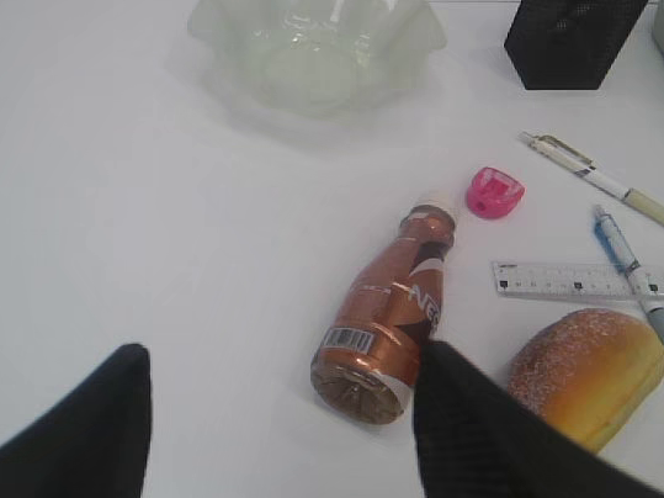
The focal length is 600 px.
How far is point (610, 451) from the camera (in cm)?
35.8
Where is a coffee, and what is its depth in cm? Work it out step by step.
Pixel: (389, 319)
Endpoints: (347, 296), (433, 327)
Size in the image = √((433 − 347)² + (327 − 296)²) = 91 px
Actual size ≈ 5.2 cm
Depth = focal length × actual size / size in the image = 600 × 5.2 / 91 = 34.3 cm
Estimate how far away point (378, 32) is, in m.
0.58
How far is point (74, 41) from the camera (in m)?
0.57
